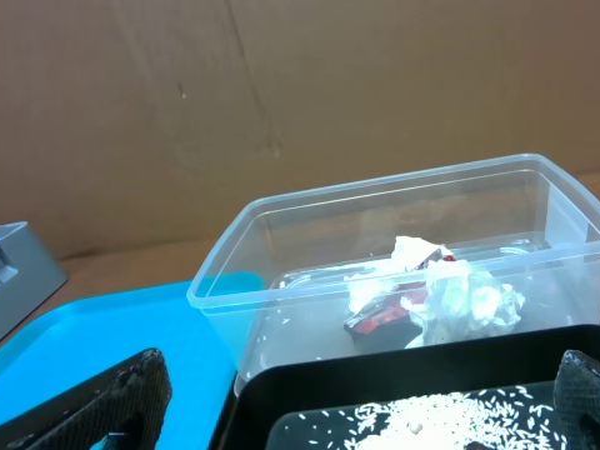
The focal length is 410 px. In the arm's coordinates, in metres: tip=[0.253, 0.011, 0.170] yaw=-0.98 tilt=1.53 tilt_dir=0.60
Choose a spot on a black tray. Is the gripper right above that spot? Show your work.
Black tray: at (511, 360)
Going straight down, the gripper lands: below the image
Error right in the image ≈ 0.077 m
Error up in the image ≈ 0.147 m
Image right, in the arm's axes = (cos(yaw), sin(yaw)) = (cos(-0.98), sin(-0.98)) = (0.557, -0.830)
Image up, in the arm's axes = (-sin(yaw), cos(yaw)) = (0.830, 0.557)
Move = error right * image right + error up * image up = 0.077 * (0.557, -0.830) + 0.147 * (0.830, 0.557) = (0.165, 0.018) m
Goal = tip + move = (0.253, 0.011) + (0.165, 0.018) = (0.418, 0.029) m
Length of the move = sqrt(0.165^2 + 0.018^2) = 0.166 m
Lined up (within 0.02 m)? 0.166 >= 0.02, so no
